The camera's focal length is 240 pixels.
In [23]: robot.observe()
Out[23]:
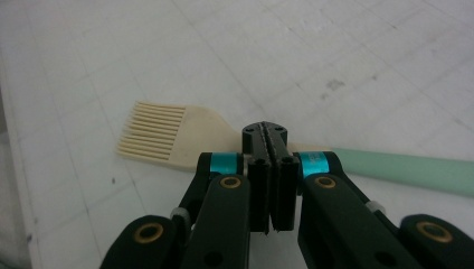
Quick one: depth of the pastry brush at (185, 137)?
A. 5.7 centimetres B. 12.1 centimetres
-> B. 12.1 centimetres
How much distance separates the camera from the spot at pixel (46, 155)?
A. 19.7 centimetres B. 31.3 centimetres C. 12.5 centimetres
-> C. 12.5 centimetres
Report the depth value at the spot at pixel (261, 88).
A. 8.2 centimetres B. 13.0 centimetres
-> B. 13.0 centimetres
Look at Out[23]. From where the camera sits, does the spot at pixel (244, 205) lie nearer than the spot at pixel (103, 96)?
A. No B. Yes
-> B. Yes
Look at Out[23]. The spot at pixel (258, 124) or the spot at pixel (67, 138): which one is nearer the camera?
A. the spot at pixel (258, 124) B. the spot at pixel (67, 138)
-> A. the spot at pixel (258, 124)
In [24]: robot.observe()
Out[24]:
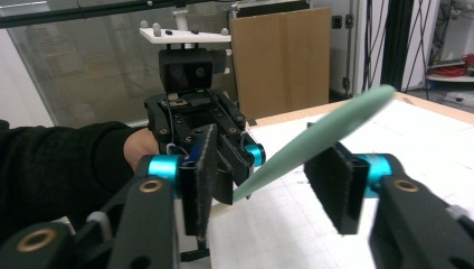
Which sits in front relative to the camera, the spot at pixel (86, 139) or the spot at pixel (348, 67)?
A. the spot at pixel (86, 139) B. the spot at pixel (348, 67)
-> A. the spot at pixel (86, 139)
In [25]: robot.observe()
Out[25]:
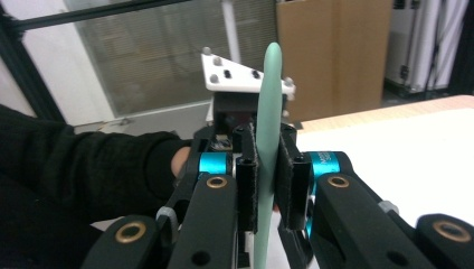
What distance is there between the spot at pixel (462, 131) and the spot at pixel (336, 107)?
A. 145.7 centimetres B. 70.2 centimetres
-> A. 145.7 centimetres
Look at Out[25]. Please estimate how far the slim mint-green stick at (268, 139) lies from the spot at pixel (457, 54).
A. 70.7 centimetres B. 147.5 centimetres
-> B. 147.5 centimetres
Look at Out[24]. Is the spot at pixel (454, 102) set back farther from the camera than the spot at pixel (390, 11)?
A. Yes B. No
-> A. Yes
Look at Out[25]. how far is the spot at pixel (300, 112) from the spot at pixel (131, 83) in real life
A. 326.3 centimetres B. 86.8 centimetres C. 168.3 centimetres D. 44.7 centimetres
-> C. 168.3 centimetres
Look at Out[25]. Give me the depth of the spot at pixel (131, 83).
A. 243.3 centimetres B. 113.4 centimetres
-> A. 243.3 centimetres
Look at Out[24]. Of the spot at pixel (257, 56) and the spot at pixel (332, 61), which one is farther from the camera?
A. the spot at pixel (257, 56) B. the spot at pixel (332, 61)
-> B. the spot at pixel (332, 61)
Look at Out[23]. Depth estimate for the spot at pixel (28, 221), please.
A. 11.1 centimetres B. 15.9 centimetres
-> A. 11.1 centimetres
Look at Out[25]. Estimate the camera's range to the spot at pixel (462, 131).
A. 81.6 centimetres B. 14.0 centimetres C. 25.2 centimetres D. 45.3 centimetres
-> D. 45.3 centimetres
